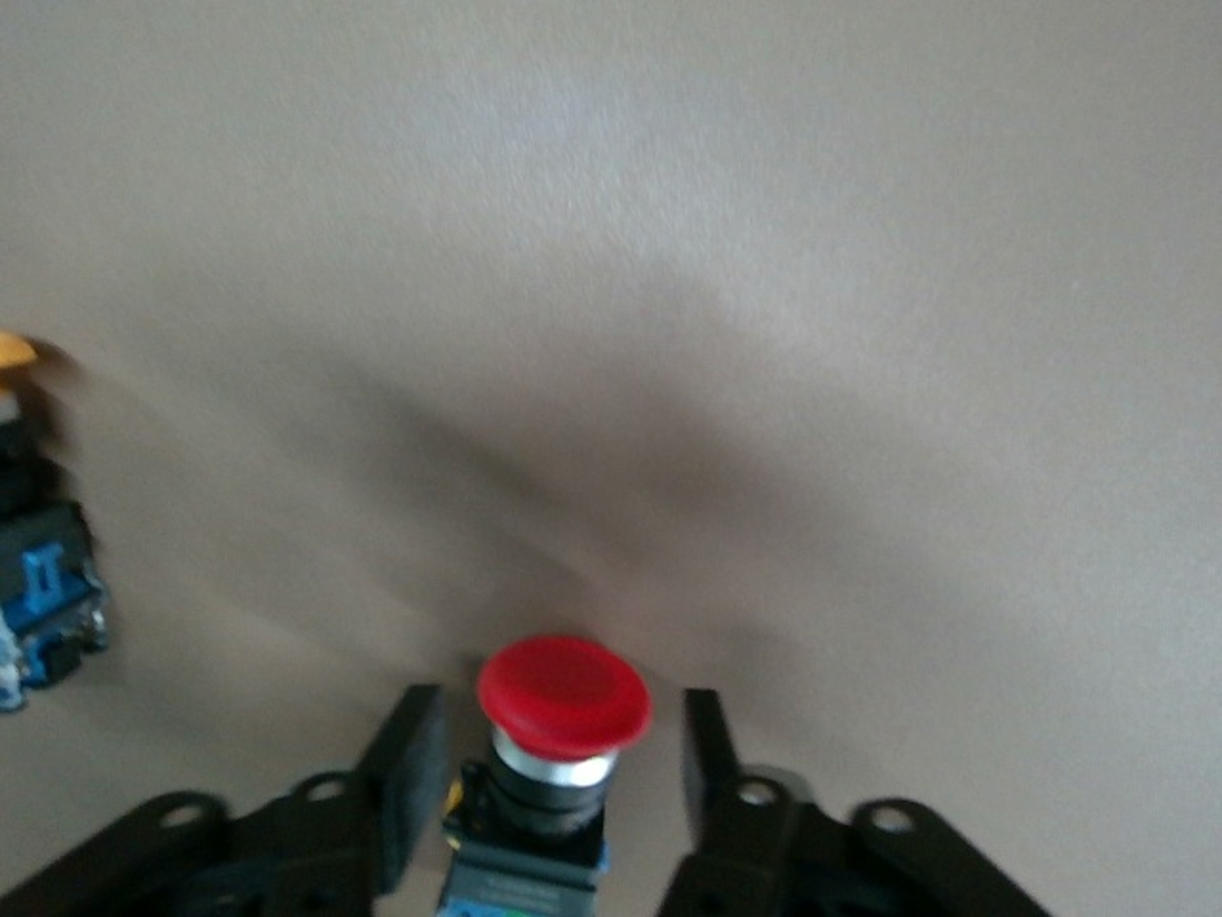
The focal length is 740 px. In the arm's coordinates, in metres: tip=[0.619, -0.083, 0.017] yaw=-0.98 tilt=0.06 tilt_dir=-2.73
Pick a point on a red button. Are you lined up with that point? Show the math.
Red button: at (566, 698)
Going straight down, the gripper lands at: (567, 730)
Error right in the image ≈ 0.000 m
Error up in the image ≈ 0.005 m
Image right, in the arm's axes = (cos(yaw), sin(yaw)) = (cos(-0.98), sin(-0.98)) = (0.557, -0.830)
Image up, in the arm's axes = (-sin(yaw), cos(yaw)) = (0.830, 0.557)
Move = error right * image right + error up * image up = 0.000 * (0.557, -0.830) + 0.005 * (0.830, 0.557) = (0.004, 0.003) m
Target = tip + move = (0.619, -0.083) + (0.004, 0.003) = (0.623, -0.080) m
Distance to move = sqrt(0.004^2 + 0.003^2) = 0.005 m
Lined up (within 0.02 m)? 0.005 < 0.02, so yes
